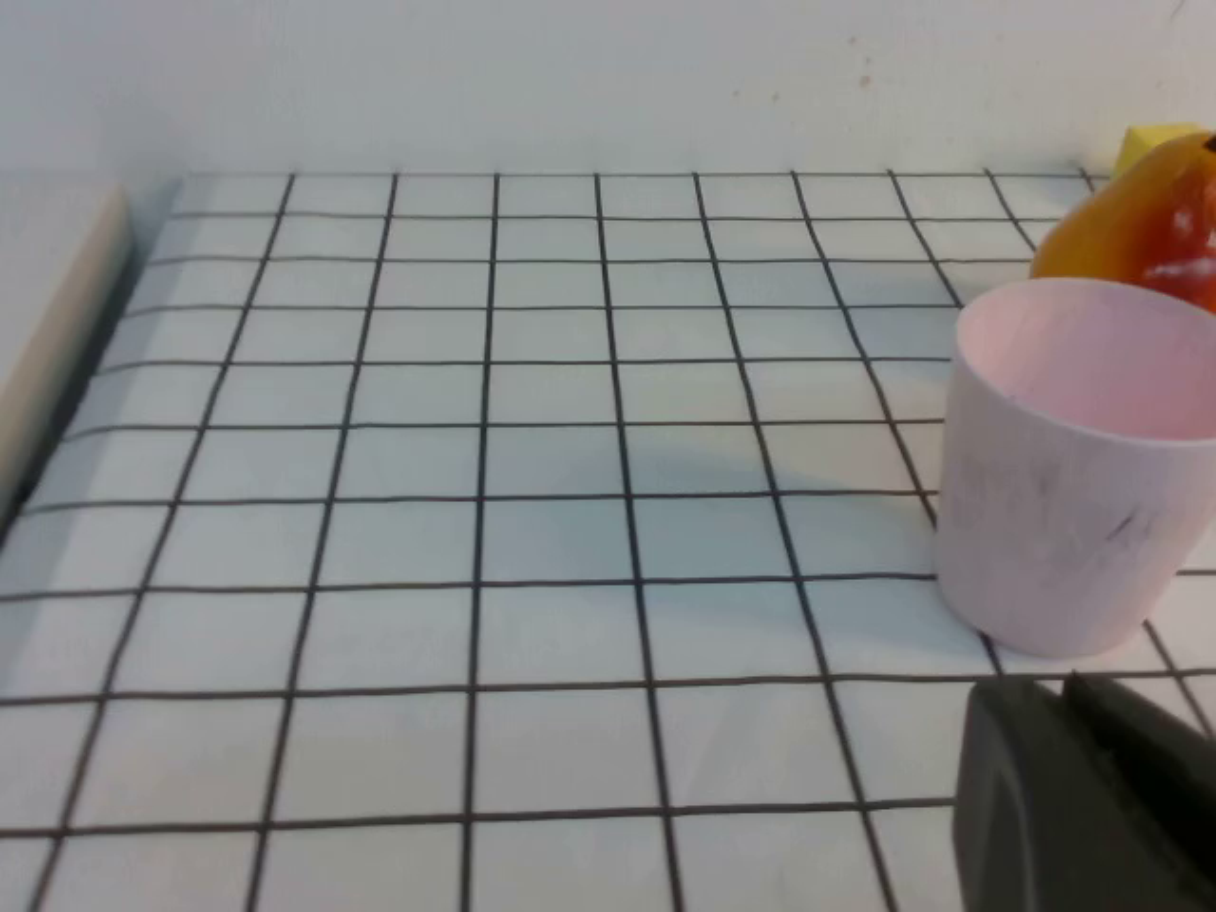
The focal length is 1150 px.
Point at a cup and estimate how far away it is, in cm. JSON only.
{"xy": [1076, 464], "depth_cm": 30.0}
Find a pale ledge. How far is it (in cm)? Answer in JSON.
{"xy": [48, 329], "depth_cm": 50.6}
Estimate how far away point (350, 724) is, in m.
0.33
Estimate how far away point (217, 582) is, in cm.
37.2
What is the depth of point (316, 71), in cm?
57.8
